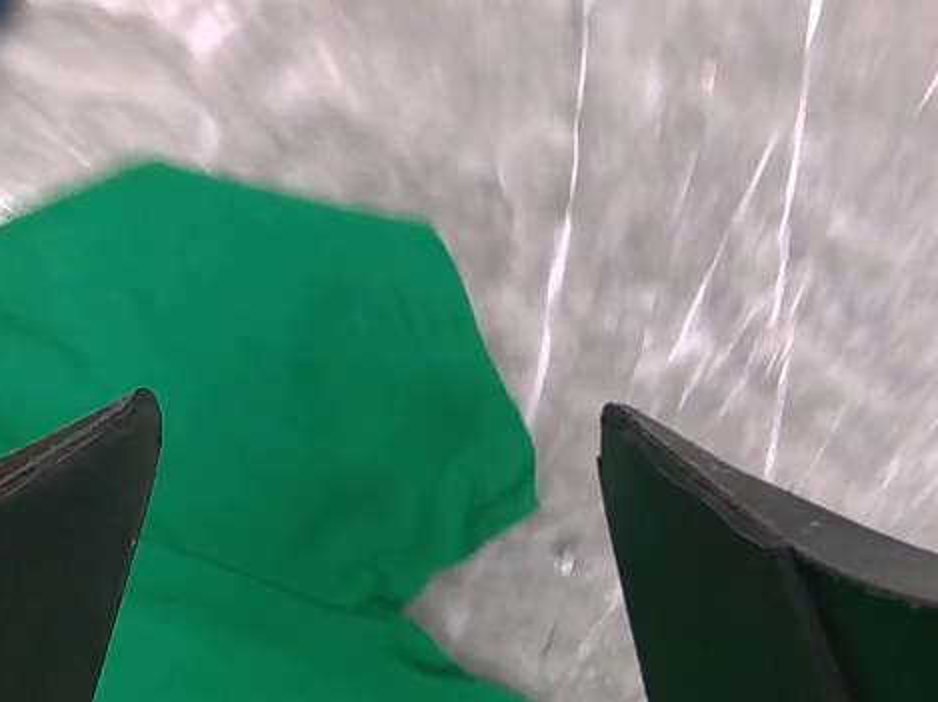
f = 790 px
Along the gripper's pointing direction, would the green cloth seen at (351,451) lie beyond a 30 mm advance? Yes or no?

yes

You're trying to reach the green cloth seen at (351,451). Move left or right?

left

